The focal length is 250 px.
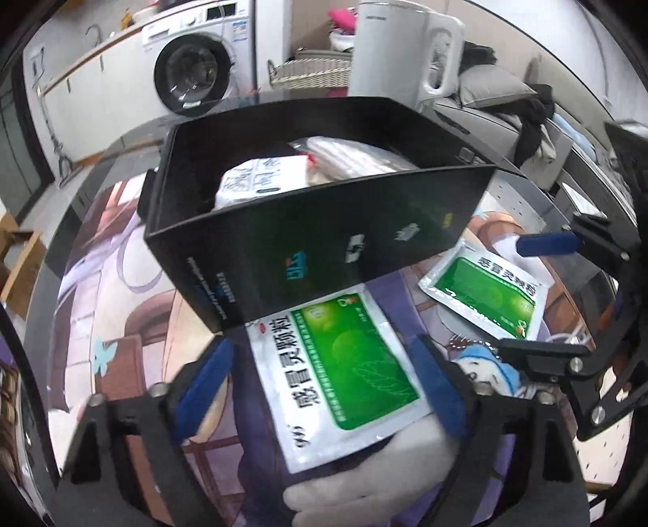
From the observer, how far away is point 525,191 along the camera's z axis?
28.9cm

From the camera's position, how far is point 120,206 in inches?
7.39

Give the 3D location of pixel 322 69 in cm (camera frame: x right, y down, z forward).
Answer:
(0.0, -103.0, 97.5)

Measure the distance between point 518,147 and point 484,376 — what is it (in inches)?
61.50

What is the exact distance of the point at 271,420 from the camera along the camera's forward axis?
0.100 m

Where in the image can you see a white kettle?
[401, 53]

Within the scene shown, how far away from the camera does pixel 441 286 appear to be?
0.478ft

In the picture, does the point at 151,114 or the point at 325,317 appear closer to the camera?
the point at 325,317

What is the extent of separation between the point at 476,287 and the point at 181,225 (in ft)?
0.540

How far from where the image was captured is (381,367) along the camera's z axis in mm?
118

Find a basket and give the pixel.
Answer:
[308, 71]

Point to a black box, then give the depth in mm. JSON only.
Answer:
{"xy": [324, 239], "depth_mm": 103}

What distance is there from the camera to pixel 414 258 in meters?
0.152

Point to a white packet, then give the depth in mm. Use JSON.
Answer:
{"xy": [263, 178], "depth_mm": 126}

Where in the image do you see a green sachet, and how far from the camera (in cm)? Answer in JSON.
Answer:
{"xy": [348, 377], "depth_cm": 11.4}

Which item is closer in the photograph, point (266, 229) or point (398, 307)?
point (266, 229)

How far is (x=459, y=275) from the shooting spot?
150 mm

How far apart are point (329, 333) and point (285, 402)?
0.141 ft

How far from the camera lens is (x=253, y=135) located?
6.26 inches

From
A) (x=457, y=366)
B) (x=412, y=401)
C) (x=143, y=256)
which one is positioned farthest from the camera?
(x=143, y=256)

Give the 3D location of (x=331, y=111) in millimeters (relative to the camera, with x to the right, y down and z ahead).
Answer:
(7, -124, 167)

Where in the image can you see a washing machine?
[195, 69]

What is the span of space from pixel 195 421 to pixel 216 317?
2.22 inches
